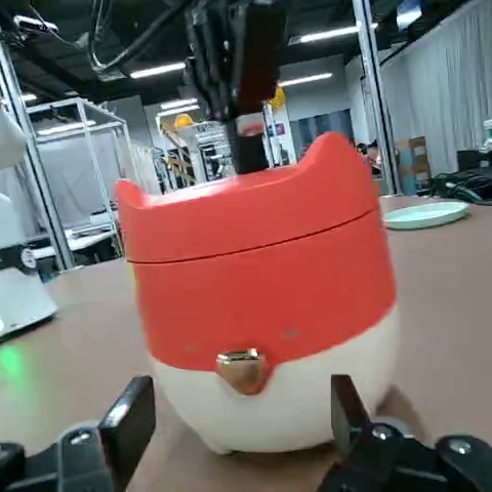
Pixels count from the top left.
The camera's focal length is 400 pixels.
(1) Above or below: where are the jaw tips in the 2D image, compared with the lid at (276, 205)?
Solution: below
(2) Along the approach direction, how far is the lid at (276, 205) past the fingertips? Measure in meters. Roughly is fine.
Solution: 0.04m
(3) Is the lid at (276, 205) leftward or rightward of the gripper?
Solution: right
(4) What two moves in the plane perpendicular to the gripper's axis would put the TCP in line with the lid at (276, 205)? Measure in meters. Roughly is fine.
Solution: 0.01m to the right and 0.07m up
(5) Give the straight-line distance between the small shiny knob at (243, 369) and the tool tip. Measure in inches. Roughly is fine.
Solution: 2in
